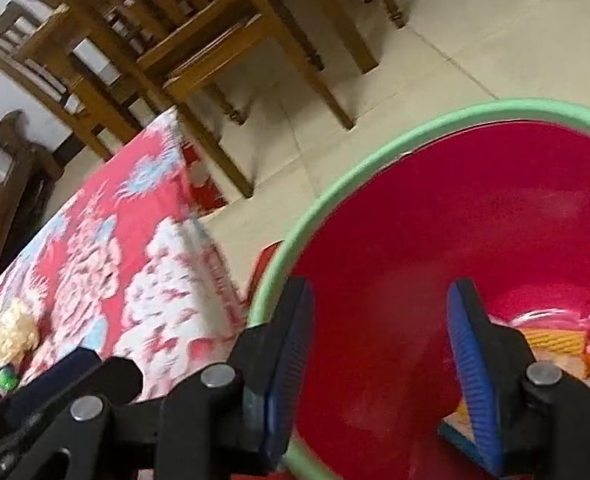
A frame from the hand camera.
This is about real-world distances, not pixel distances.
| range pixel column 540, row 87 to pixel column 165, row 151 | 88 centimetres. |
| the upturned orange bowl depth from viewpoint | Not in this picture. |
| can see the bin | Yep. |
